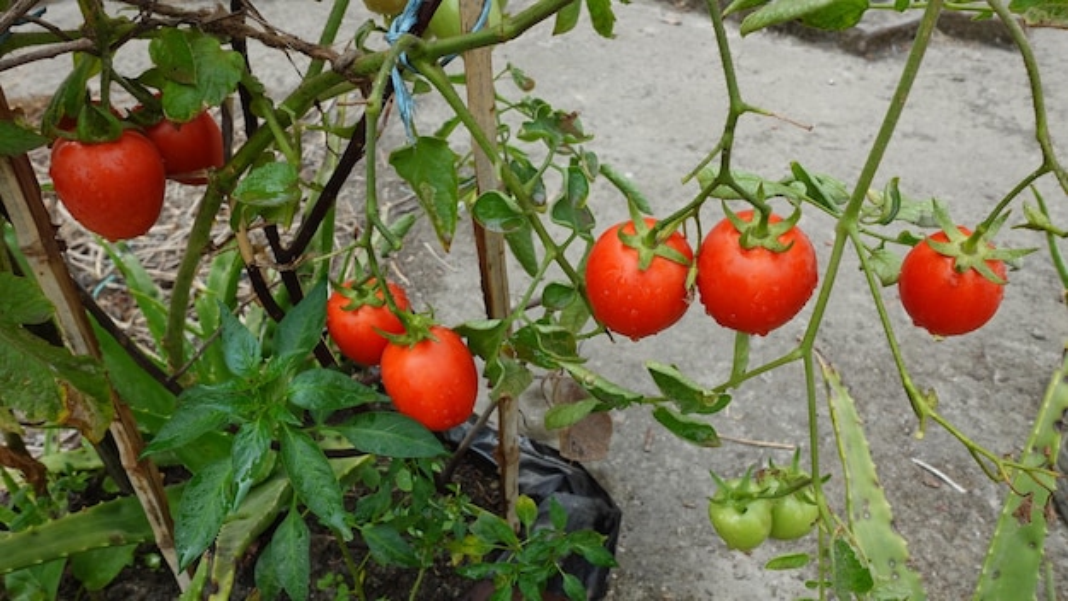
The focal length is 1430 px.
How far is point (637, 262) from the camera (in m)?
0.556
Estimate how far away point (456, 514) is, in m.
0.836
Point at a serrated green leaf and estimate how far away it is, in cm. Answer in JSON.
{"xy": [432, 181], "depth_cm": 59.6}
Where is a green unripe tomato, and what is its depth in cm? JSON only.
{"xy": [741, 523], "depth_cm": 71.3}
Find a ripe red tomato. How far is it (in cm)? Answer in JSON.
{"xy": [754, 279], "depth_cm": 53.8}
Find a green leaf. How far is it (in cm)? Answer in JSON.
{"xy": [313, 478], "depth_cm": 62.7}
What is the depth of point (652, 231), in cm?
55.2
